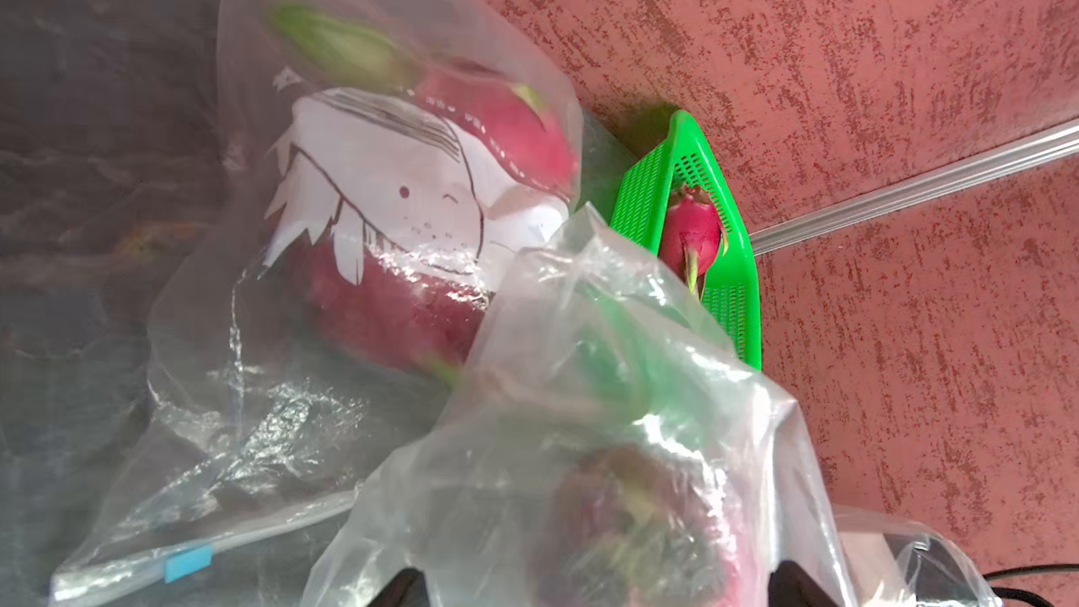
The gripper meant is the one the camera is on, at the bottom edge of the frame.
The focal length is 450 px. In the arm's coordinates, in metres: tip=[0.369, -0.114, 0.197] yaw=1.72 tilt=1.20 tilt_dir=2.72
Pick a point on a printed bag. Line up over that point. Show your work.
Printed bag: pixel (391, 210)
Where the gripper would land: (244, 569)
Gap right in the picture: about -0.015 m (measured parallel to the ground, though from here the point appears right of the landing spot)
Gap up in the picture: about 0.126 m
Picture right, in the arm's axes = (cos(yaw), sin(yaw)) = (cos(1.72), sin(1.72)) = (-0.149, 0.989)
Picture up, in the arm's axes = (-sin(yaw), cos(yaw)) = (-0.989, -0.149)
Move = gap right * picture right + gap up * picture up = -0.015 * (-0.149, 0.989) + 0.126 * (-0.989, -0.149) = (-0.122, -0.034) m
New position = tip + move = (0.369, -0.114) + (-0.122, -0.034) = (0.247, -0.148) m
Length of the move = sqrt((-0.122)^2 + (-0.034)^2) = 0.127 m
Already lined up (within 0.02 m)? 0.127 >= 0.02, so no
